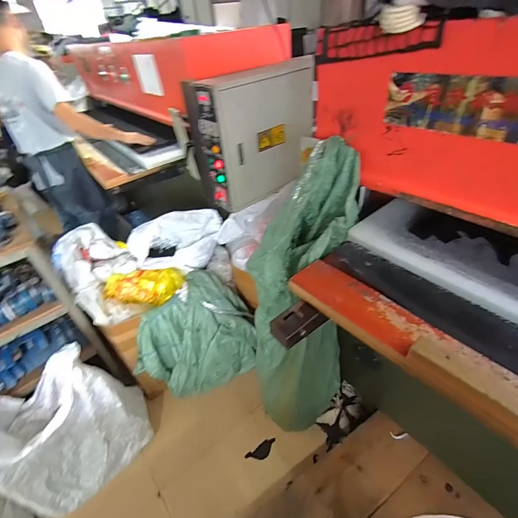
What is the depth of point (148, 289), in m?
1.294
